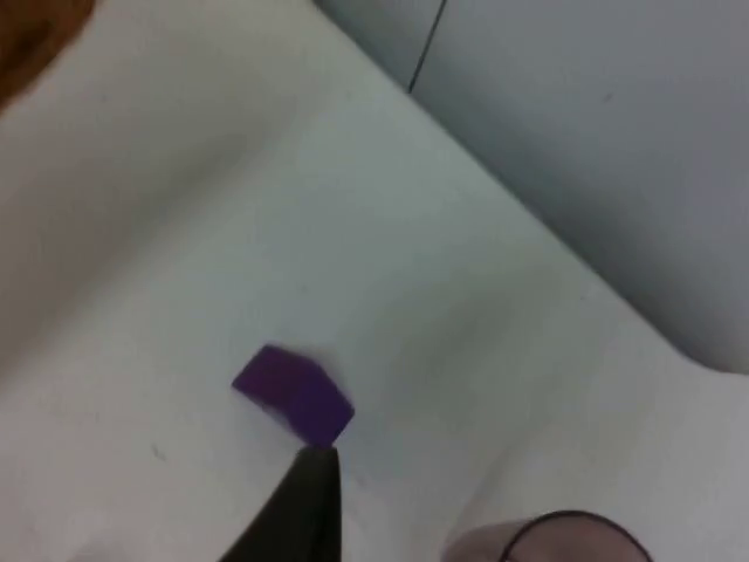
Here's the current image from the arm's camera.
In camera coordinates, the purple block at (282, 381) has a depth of 33.9 cm.
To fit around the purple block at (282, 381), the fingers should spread 2.9 cm.
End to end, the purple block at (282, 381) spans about 5.7 cm.
